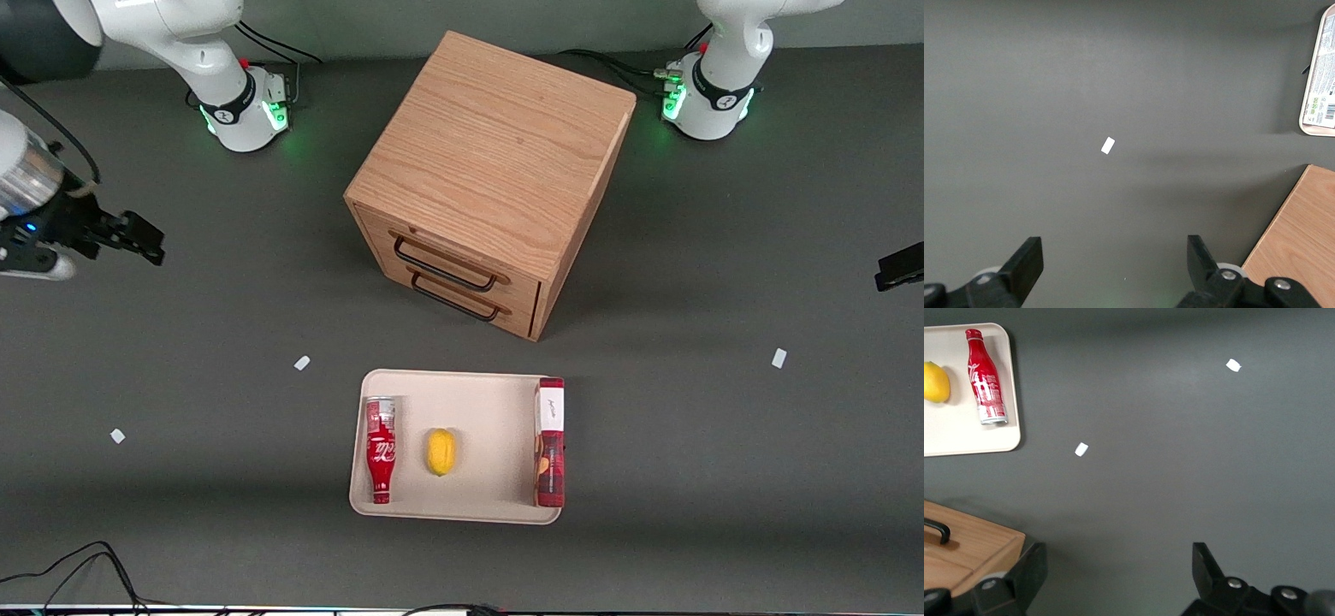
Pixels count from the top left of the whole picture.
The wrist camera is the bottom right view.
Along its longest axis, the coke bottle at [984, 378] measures 0.188m.
